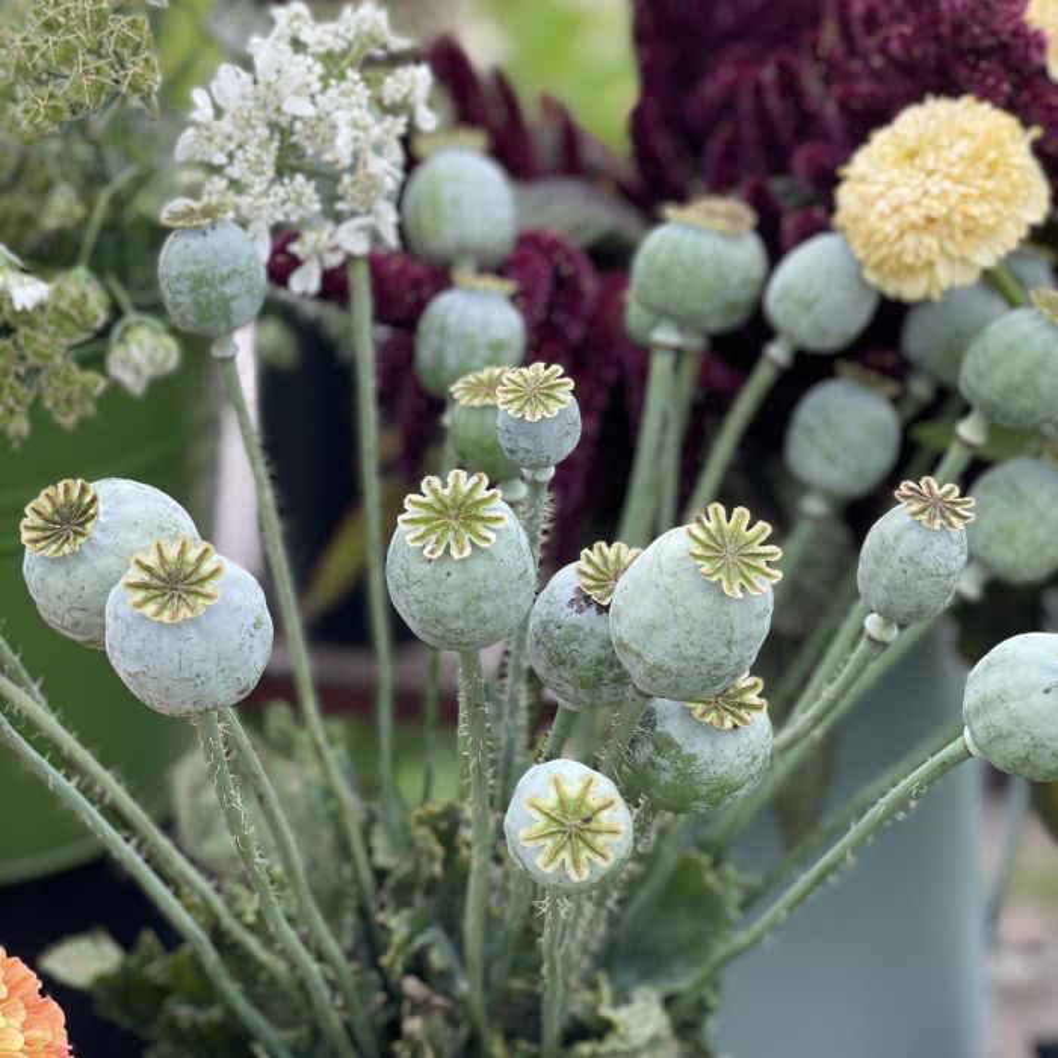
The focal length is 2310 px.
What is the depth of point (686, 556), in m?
0.527
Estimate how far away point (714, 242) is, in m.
0.753
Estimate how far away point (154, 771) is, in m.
0.934
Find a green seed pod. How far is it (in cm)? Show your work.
Position in the image: (696, 606)
Opposite edges: (644, 692), (748, 513)
Span in pixels = √((748 - 644)² + (692 - 513)²) = 207 px
Actual span ≈ 4.8 cm
Distance = focal length · actual span / span in pixels = 2310 · 4.8 / 207 = 53.6 cm
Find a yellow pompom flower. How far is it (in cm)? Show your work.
Position in the image: (940, 197)
Opposite edges: (857, 257), (1033, 130)
Span in pixels = √((1033 - 857)² + (257 - 130)²) = 217 px
Actual span ≈ 6.8 cm
Distance = focal length · actual span / span in pixels = 2310 · 6.8 / 217 = 72.4 cm
